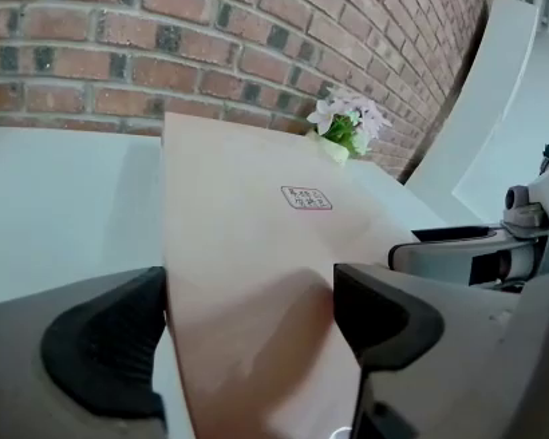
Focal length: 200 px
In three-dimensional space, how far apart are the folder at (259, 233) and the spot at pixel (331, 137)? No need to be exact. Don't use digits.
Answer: Thirty-five centimetres
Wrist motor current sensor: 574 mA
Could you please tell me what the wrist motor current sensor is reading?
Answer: The wrist motor current sensor is reading 574 mA.
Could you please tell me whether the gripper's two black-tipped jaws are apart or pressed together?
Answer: Apart
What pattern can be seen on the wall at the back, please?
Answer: A brick pattern
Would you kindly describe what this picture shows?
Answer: A gripper with black-tipped jaws is positioned around a flat, pale pinkish-beige object on a white surface, with a small bunch of flowers and a brick wall behind it and part of a mechanical device at the right.
